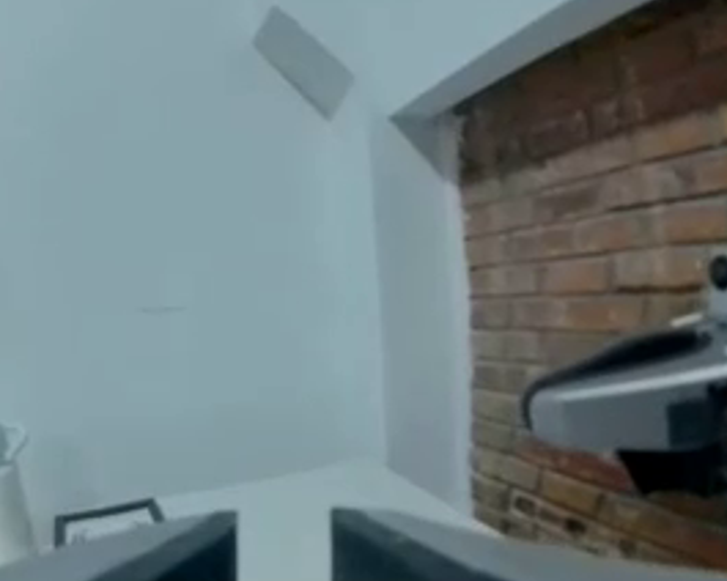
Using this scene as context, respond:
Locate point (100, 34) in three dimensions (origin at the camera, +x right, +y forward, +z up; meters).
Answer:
(-0.473, 0.617, 0.505)

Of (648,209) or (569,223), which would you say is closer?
(648,209)

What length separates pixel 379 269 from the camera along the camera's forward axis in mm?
741

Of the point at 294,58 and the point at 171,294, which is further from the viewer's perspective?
the point at 294,58

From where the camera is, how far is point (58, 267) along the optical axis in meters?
0.57

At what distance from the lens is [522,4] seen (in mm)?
507

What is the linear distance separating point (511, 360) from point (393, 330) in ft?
0.71

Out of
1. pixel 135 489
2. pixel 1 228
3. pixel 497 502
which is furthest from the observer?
pixel 497 502

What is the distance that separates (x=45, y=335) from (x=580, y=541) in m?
0.95

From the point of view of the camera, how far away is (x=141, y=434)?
63.4cm

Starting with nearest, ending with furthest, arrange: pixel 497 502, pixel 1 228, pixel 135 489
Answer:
pixel 1 228 < pixel 135 489 < pixel 497 502

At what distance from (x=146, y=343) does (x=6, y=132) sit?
460 millimetres

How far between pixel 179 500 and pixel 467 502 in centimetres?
57.9

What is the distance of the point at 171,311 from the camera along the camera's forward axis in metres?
0.68

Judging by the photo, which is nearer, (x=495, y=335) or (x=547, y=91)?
(x=547, y=91)

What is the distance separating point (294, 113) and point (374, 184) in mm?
255

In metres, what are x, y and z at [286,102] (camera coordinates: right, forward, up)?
(-0.148, 0.820, 0.396)

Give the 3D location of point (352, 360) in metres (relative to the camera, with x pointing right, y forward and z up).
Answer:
(-0.019, 0.808, -0.137)

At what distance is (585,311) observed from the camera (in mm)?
620

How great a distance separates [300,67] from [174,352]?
618 millimetres

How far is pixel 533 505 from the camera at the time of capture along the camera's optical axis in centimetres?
68.5

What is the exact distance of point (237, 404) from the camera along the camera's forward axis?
28.89 inches

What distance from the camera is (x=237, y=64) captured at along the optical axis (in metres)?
0.76
